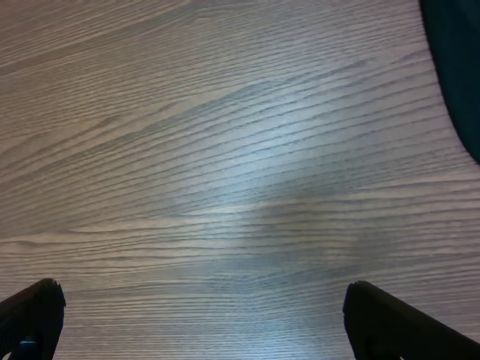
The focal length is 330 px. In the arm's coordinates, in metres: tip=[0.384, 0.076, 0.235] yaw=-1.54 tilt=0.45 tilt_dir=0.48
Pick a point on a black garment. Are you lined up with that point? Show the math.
Black garment: at (476, 28)
Where the gripper would land: (253, 207)
Offset right in the image ~ 0.189 m
Offset up in the image ~ 0.160 m
Image right, in the arm's axes = (cos(yaw), sin(yaw)) = (cos(-1.54), sin(-1.54)) = (0.031, -1.000)
Image up, in the arm's axes = (-sin(yaw), cos(yaw)) = (1.000, 0.031)
Move = offset right * image right + offset up * image up = 0.189 * (0.031, -1.000) + 0.160 * (1.000, 0.031) = (0.166, -0.184) m
New position = tip + move = (0.384, 0.076) + (0.166, -0.184) = (0.550, -0.108) m
Length of the move = sqrt(0.166**2 + (-0.184)**2) = 0.248 m
Lined up (within 0.02 m)? 0.248 >= 0.02, so no
